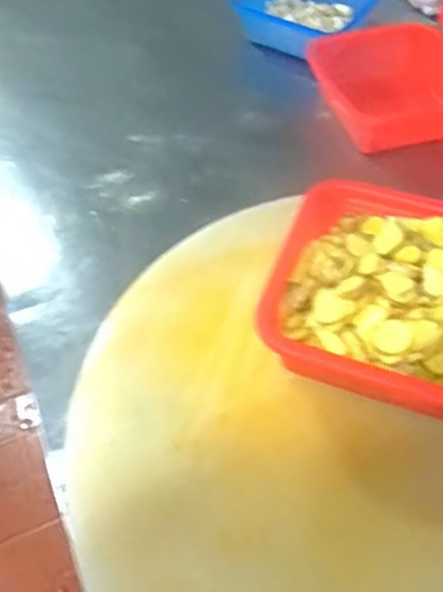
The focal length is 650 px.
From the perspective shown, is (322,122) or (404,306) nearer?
(404,306)

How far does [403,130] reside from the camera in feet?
2.379

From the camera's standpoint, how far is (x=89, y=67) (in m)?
0.944

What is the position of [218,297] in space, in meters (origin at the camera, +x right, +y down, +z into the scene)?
(-0.002, 0.000, 0.553)

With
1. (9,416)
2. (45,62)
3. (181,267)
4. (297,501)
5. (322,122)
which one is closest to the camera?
(297,501)

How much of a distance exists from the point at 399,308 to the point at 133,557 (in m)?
0.241

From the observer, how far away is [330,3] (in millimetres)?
926

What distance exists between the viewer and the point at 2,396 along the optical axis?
156.7 centimetres

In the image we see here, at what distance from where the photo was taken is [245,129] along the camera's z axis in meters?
0.752

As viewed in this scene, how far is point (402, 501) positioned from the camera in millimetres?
451

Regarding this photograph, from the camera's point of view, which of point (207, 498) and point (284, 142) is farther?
point (284, 142)

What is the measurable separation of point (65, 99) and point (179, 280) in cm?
42.3

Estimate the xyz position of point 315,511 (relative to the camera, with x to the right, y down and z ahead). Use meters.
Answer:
(0.063, 0.142, 0.446)

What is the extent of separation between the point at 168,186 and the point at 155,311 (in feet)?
0.690

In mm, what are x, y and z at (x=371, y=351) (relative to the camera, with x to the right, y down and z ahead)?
(103, 38, 449)

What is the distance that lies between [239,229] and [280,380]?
0.520ft

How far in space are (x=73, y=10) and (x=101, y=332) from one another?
725mm

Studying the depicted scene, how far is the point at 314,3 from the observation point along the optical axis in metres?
0.920

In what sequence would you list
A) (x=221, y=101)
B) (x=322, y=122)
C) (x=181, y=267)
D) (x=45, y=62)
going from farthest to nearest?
1. (x=45, y=62)
2. (x=221, y=101)
3. (x=322, y=122)
4. (x=181, y=267)

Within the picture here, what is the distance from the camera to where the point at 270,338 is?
1.526 feet

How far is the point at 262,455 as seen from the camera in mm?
474

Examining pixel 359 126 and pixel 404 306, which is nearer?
pixel 404 306

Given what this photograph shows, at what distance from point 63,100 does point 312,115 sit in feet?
1.132
